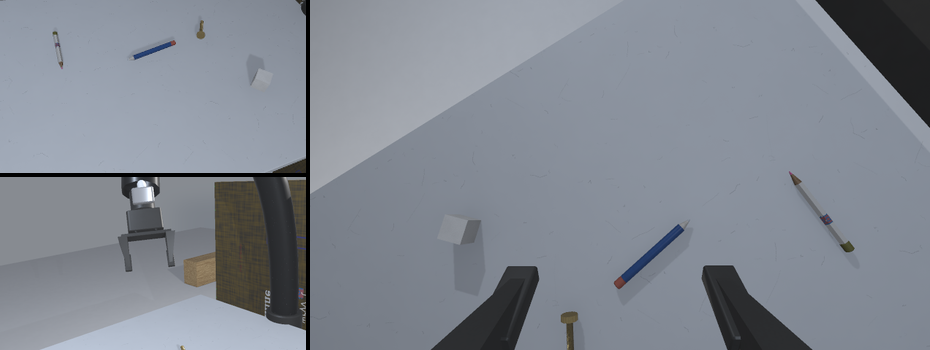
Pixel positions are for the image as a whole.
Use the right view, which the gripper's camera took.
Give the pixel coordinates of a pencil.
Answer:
(823, 214)

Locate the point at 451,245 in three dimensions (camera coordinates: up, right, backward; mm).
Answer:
(-87, -208, -341)

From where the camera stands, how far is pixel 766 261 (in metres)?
0.322

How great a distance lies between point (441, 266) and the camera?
338mm

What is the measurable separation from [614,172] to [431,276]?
25.5 cm

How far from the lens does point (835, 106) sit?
34.6 cm

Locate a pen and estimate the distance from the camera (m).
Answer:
(650, 254), 0.319 m

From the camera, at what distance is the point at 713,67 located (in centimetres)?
36.1

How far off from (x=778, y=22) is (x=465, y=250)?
500 mm

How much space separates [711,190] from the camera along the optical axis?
0.337m

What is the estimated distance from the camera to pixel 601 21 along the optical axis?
1.240ft

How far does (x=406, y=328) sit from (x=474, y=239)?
0.129 meters

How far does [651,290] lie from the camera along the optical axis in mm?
323

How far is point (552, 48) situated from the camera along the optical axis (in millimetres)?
375

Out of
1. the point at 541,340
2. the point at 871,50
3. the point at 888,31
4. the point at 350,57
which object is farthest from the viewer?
the point at 350,57

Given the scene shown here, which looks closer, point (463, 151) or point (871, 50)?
point (463, 151)

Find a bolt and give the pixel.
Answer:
(569,326)

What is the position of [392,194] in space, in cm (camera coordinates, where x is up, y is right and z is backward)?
(-2.5, -29.1, -35.4)

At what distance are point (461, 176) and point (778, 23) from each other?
46.1 cm

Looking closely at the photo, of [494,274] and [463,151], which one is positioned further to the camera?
[463,151]
